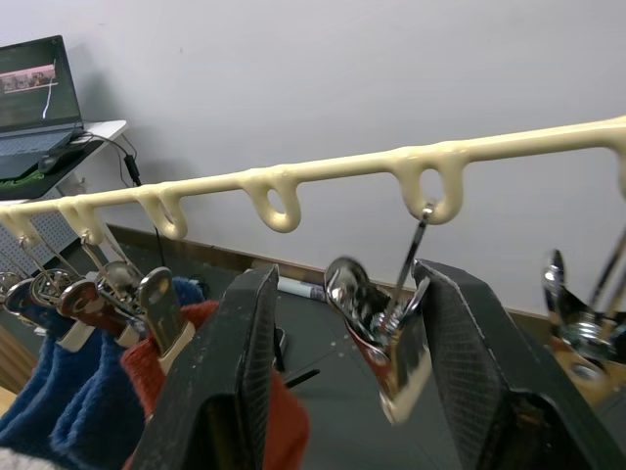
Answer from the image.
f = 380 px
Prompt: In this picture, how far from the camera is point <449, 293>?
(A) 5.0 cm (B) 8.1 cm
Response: B

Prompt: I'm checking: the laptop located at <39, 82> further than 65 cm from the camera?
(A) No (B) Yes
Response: B

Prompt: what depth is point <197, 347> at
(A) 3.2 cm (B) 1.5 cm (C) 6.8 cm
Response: C

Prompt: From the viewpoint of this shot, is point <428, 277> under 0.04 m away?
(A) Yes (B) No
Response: B

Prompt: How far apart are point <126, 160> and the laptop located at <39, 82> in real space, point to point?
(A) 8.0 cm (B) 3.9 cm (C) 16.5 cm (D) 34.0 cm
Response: D

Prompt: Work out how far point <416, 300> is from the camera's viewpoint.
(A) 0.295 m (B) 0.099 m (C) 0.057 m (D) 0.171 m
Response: B

